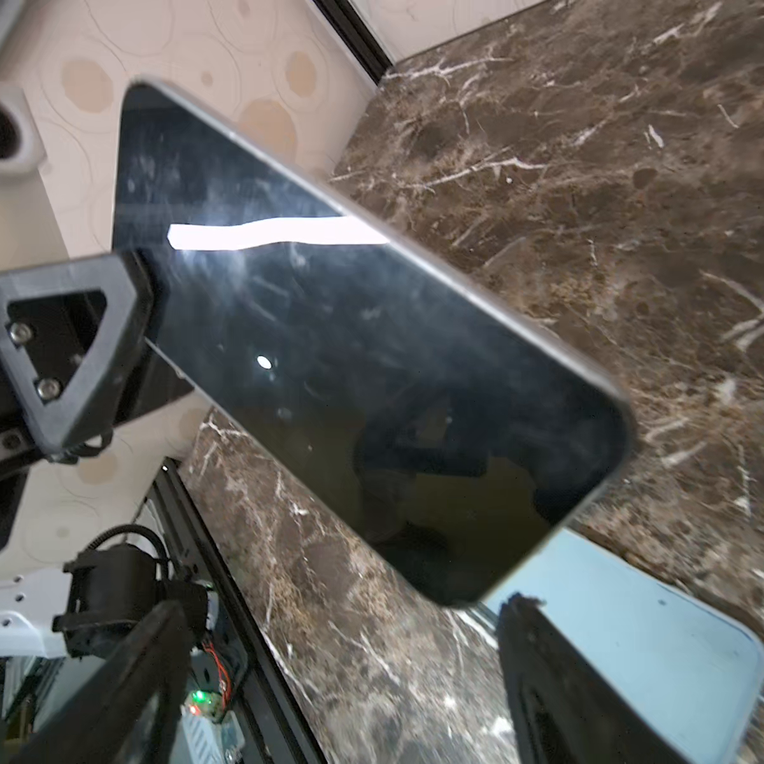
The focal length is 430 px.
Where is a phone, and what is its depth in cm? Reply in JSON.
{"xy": [453, 431], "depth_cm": 9.1}
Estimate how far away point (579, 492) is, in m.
0.08
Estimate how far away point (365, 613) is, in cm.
34.6
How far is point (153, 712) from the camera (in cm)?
8.0
